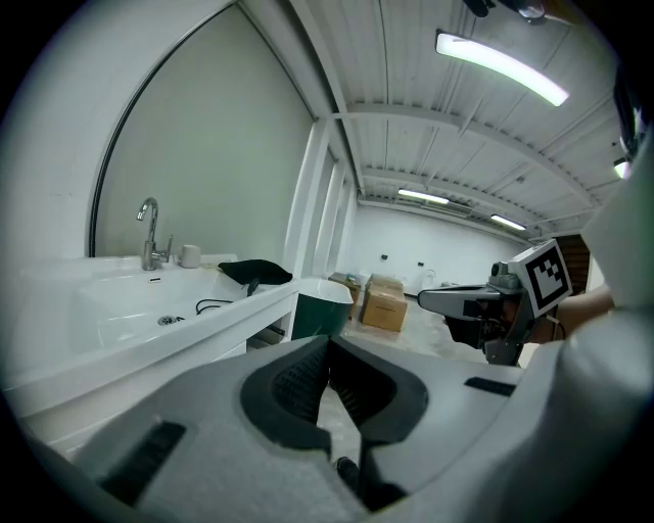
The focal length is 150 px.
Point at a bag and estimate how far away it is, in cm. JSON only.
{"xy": [255, 271], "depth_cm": 64.4}
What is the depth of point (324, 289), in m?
1.971
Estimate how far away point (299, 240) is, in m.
1.684
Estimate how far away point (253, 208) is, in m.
1.123
